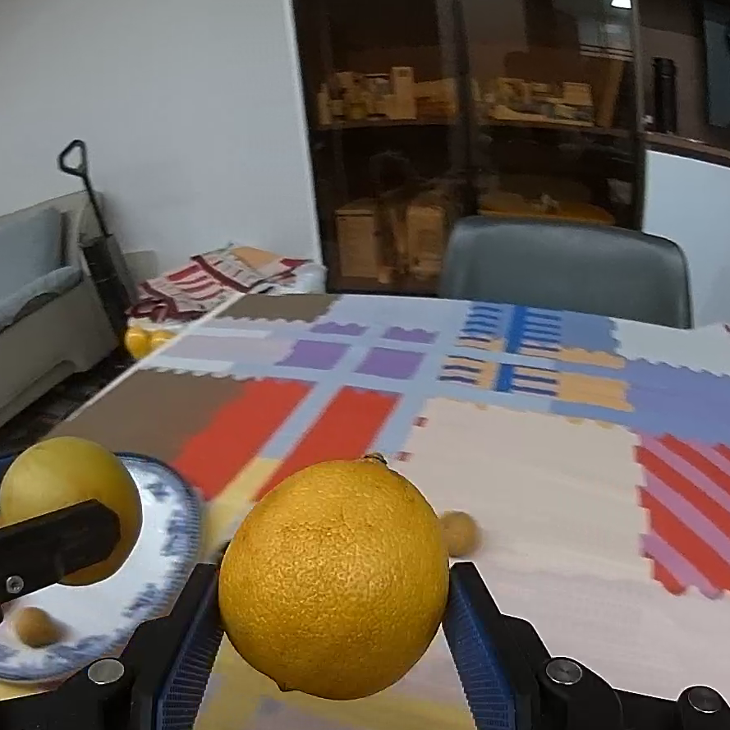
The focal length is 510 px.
Estimate the width of the yellow citrus fruit located at 332,585: is it below 2.6 cm? Answer: no
To be at the yellow citrus fruit located at 332,585, must the plate located at 100,615 go farther from the camera or closer to it? Answer: closer
Which way, left or right, should the plate located at 100,615 be dragged across the image to reach the yellow citrus fruit located at 332,585? Answer: right
Would a robot that picked up the yellow citrus fruit located at 332,585 and carried it to the small brown speckled fruit located at 460,530 need to move it farther from the camera or closer to the camera? Answer: farther
